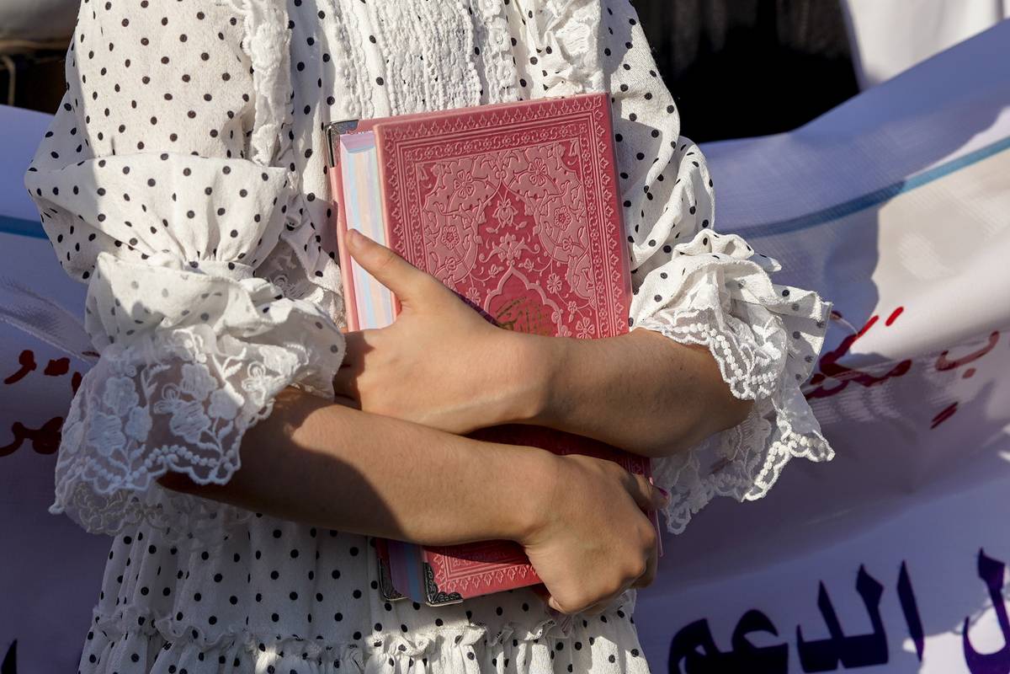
distance camera the point at (690, 167) Answer: roughly 37.7 in
Distance of the lace cuff seen at (747, 364) from the lens? Answer: roughly 35.4 in
For this image, determine the depth of the embossed floral cover. Answer: roughly 34.7 in
So how far is the lace cuff seen at (747, 364) from the embossed floral cover seen at (504, 263)? Answer: roughly 5.1 in
What's the depth of the point at (521, 139) in this frame? Answer: roughly 34.6 in
The point at (189, 182) is how far from the camera? Answer: roughly 32.3 in
What distance is the point at (310, 134) from the camera at? Answer: roughly 34.4 in
